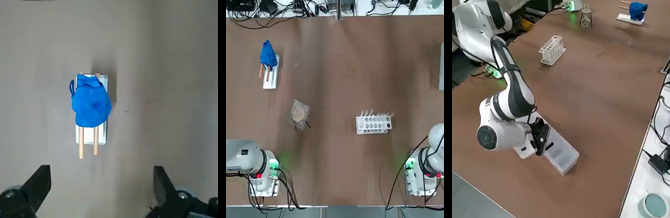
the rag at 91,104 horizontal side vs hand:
Left
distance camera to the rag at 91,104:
45.5 centimeters
